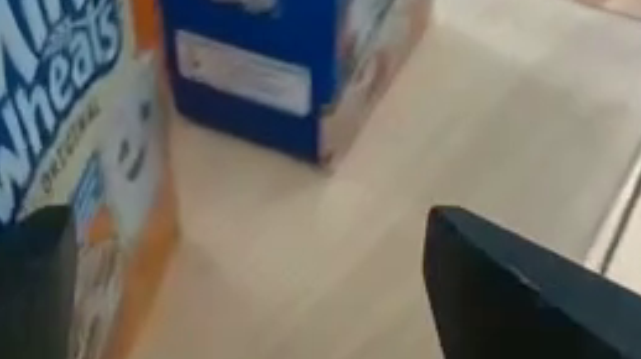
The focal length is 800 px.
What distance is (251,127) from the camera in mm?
185

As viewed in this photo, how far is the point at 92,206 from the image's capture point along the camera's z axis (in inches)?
4.62

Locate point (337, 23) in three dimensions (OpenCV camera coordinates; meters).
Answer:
(0.003, -0.030, 0.155)

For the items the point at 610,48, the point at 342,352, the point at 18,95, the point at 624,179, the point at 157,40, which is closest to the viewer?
the point at 18,95

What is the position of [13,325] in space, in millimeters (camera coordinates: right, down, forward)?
(-30, 14, 76)

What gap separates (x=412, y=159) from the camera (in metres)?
0.190

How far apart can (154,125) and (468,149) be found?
8.6 centimetres

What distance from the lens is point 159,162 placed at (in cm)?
13.9

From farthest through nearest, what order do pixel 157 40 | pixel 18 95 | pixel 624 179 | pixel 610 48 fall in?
pixel 610 48 > pixel 624 179 > pixel 157 40 > pixel 18 95

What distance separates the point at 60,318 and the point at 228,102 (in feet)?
0.314

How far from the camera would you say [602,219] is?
18.1 cm

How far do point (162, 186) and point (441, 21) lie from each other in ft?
0.370

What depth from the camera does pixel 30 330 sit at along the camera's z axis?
82 millimetres

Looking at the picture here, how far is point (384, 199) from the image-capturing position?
18.1 cm

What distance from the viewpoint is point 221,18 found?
0.165 m

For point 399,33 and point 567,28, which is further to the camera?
point 567,28

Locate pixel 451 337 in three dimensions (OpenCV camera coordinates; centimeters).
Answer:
(1.5, 1.9, 10.4)

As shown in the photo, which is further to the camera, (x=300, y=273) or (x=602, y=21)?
(x=602, y=21)

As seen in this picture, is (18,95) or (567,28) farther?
(567,28)

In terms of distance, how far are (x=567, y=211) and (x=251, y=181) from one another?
2.66 inches

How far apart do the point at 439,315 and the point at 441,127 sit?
0.313 feet

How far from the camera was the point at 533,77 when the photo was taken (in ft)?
0.693

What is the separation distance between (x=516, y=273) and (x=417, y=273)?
0.080 meters
